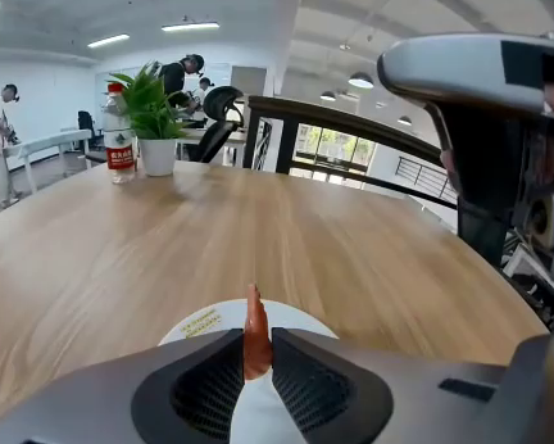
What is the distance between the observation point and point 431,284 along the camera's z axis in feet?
0.865

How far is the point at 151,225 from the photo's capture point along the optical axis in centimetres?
26.1

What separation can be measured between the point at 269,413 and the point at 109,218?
0.339 m

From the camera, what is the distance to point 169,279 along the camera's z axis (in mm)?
180

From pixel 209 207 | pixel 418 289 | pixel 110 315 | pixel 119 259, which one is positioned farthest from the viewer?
pixel 209 207

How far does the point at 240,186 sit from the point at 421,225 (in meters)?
0.537

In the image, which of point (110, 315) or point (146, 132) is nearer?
point (110, 315)

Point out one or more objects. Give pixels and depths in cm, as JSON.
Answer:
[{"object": "orange-red shrimp", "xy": [258, 331], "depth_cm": 9.8}, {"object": "potted plant", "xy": [150, 118], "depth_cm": 36.8}, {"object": "plate", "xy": [200, 321], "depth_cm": 13.7}, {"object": "bottle", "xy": [119, 144], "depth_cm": 33.3}]

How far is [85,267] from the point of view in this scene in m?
0.155

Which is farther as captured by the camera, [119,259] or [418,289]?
[418,289]

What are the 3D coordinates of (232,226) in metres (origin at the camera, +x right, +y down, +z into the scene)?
(-0.071, 0.007, 0.304)

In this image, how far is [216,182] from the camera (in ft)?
1.589

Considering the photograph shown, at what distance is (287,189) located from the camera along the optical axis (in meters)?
0.537

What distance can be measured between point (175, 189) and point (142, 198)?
0.080 metres

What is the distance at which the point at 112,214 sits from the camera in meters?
0.261

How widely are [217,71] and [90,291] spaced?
5.690 metres

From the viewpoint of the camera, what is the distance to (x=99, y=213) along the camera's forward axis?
254 millimetres

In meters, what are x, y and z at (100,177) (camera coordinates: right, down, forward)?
(-0.466, -0.129, 0.395)
